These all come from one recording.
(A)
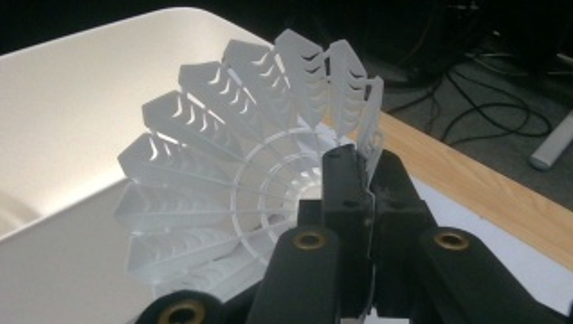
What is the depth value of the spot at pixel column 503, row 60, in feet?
I'd estimate 5.9 feet.
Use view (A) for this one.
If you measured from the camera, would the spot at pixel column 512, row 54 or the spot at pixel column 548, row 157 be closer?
The spot at pixel column 548, row 157 is closer to the camera.
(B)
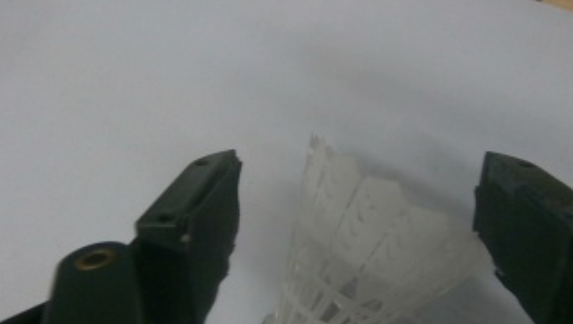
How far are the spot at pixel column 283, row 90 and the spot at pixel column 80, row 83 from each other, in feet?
Around 0.3 feet, point to point.
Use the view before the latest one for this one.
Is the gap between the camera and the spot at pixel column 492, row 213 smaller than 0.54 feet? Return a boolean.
false
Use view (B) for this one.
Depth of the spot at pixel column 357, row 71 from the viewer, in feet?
The camera is 0.6 feet from the spot at pixel column 357, row 71.
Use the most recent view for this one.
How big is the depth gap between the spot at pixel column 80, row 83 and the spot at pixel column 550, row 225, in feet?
About 0.4 feet further away.
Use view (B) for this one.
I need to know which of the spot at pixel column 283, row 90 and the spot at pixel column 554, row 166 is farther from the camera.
The spot at pixel column 283, row 90.
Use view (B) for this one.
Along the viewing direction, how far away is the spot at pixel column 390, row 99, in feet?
That's 0.5 feet.
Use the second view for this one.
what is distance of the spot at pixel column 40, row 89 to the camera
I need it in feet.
Its depth is about 0.7 feet.
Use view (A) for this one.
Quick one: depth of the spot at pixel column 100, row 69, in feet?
Maybe 1.2 feet.
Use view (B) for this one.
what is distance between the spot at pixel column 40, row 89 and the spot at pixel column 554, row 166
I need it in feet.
Roughly 0.8 feet in a straight line.
